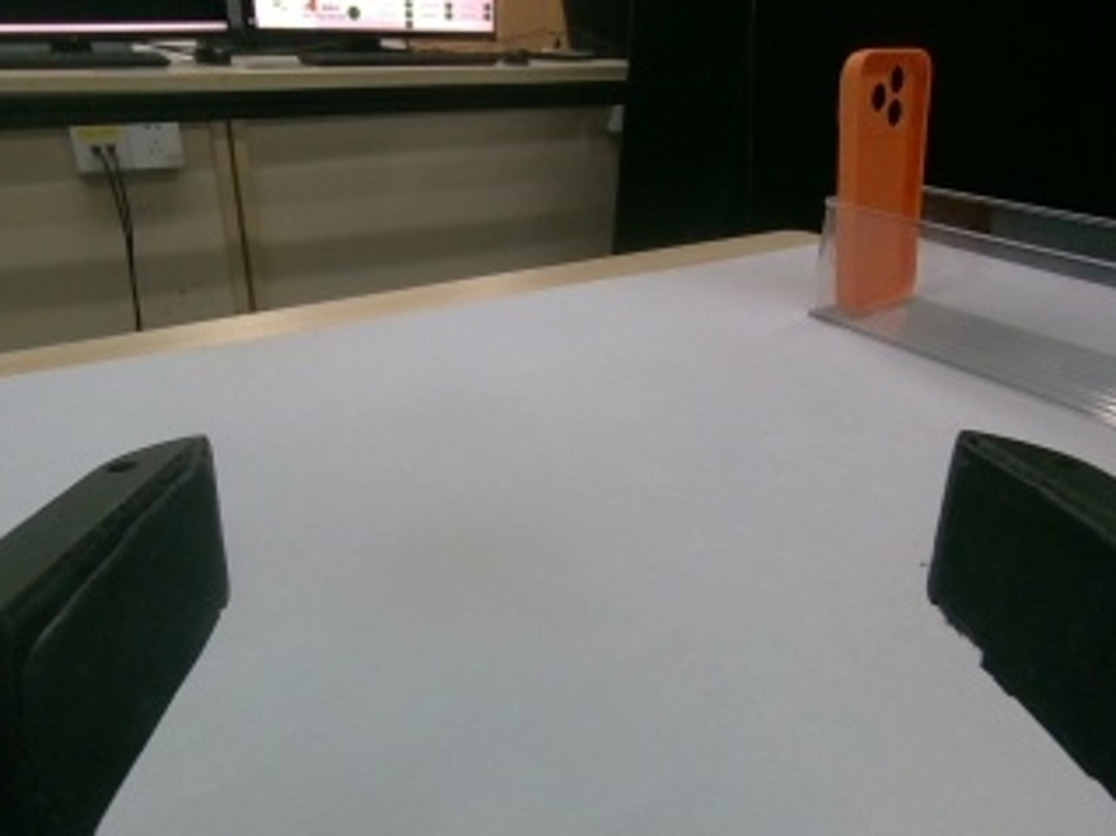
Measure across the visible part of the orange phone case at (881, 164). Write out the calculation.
Real size ≈ 14.9 cm
Edge pixels: (876, 307), (886, 52)
Size in the image = √((886 − 876)² + (307 − 52)²) = 255 px
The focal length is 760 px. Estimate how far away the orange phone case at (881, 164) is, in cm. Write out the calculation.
Depth = focal length × real size / size in the image = 760 × 14.9 / 255 = 44.4 cm
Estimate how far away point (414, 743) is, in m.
0.195
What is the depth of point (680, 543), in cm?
27.2
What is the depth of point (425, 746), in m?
0.193
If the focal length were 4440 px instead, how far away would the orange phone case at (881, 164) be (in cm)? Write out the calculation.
Depth = focal length × real size / size in the image = 4440 × 14.9 / 255 = 259.4 cm
